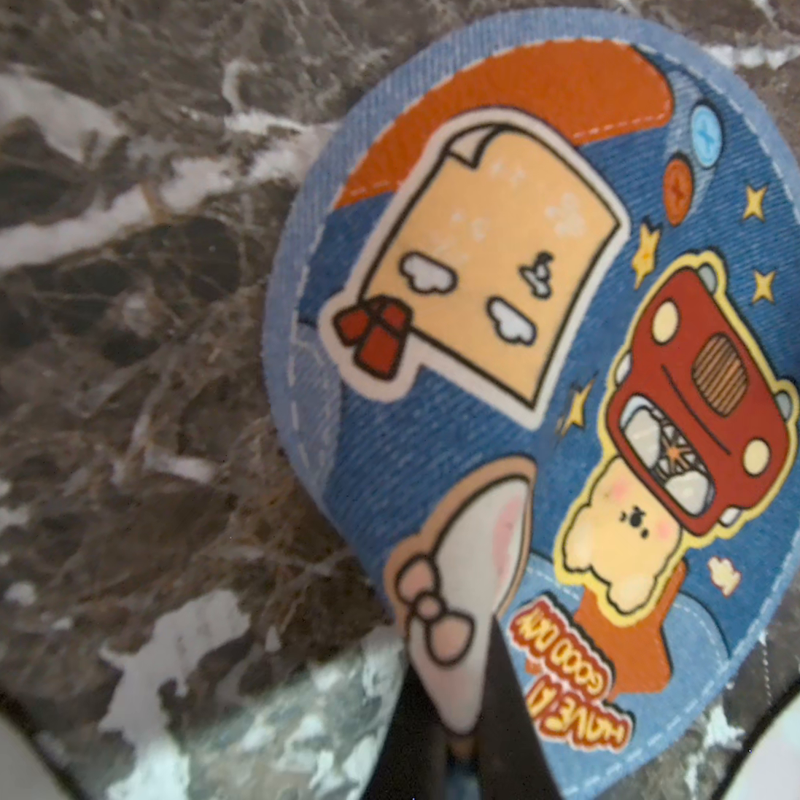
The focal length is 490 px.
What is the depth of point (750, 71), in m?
0.124
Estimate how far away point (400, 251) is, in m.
0.080
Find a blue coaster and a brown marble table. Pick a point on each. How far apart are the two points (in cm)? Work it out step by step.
Blue coaster: at (541, 394), depth ≈ 8.4 cm
Brown marble table: at (1, 303), depth ≈ 7.5 cm
Difference in the image plane ≈ 8.5 cm
Depth difference = 8.4 - 7.5 = 0.9 cm
Straight-line distance = √(difference in the image plane² + depth difference²) = √(8.5² + 0.9²) = 8.5 cm
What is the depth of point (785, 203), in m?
0.129
